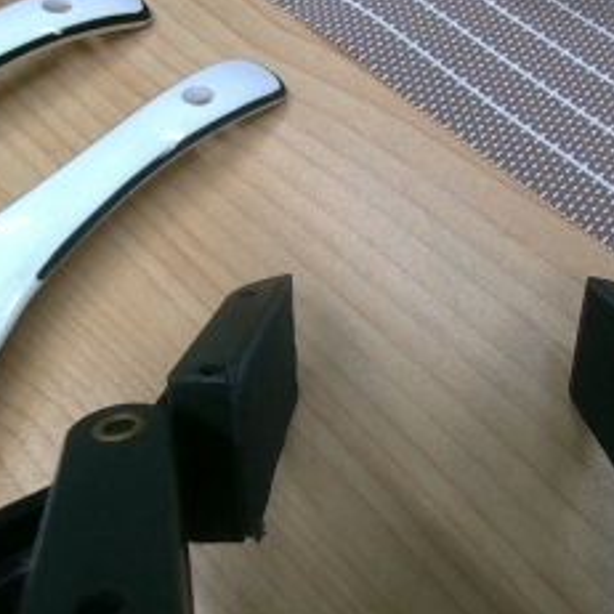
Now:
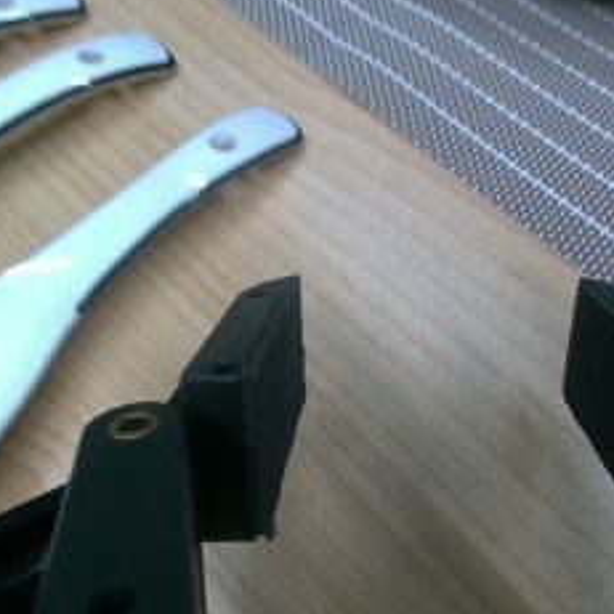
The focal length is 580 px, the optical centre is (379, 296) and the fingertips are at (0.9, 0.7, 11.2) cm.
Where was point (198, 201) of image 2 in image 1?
[171, 160]
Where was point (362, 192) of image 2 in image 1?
[350, 150]
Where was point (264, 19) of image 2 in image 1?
out of view
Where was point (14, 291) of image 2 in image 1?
out of view
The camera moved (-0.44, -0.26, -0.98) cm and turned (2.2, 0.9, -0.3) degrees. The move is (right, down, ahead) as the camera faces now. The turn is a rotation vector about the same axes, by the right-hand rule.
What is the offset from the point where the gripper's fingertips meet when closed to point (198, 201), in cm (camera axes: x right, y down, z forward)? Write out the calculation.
Same point in image 1: (171, 160)
Lens distortion: small
With the camera's turn undone = (171, 160) rotated by (-2.2, -0.9, 0.3) degrees = (163, 181)
Parallax in x = 163 − 198 = -35 px
Pixels from centre = 163 − 379 = -216 px
Depth = (focal length × move right − pixels from centre × move ahead) ÷ parallax = (580 × (-0.44) − (-216) × (-0.98)) ÷ (-35) = (-255.2 − 211.68) ÷ (-35) = -466.88 ÷ (-35) = 13.3 cm
Right of the camera = (x − centre x) × depth ÷ focal length = (198 − 379) × 13.3 ÷ 580 = -4.2 cm
Down from the camera = (y − centre y) × depth ÷ focal length = (201 − 296) × 13.3 ÷ 580 = -2.2 cm
Offset = (right, down, depth) − fingertips = (-4.2, -2.2, 13.3) − (0.9, 0.7, 11.2) = (-5.1, -2.9, 2.1) cm
Between the fingers? no
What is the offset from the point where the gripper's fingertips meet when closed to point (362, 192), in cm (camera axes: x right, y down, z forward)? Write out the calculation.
Same point in image 1: (350, 150)
Lens distortion: small
With the camera's turn undone = (350, 150) rotated by (-2.2, -0.9, 0.3) degrees = (342, 173)
Parallax in x = 342 − 362 = -20 px
Pixels from centre = 342 − 379 = -37 px
Depth = (focal length × move right − pixels from centre × move ahead) ÷ parallax = (580 × (-0.44) − (-37) × (-0.98)) ÷ (-20) = (-255.2 − 36.26) ÷ (-20) = -291.46 ÷ (-20) = 14.6 cm
Right of the camera = (x − centre x) × depth ÷ focal length = (362 − 379) × 14.6 ÷ 580 = -0.4 cm
Down from the camera = (y − centre y) × depth ÷ focal length = (192 − 296) × 14.6 ÷ 580 = -2.6 cm
Offset = (right, down, depth) − fingertips = (-0.4, -2.6, 14.6) − (0.9, 0.7, 11.2) = (-1.3, -3.3, 3.4) cm
Between the fingers? no
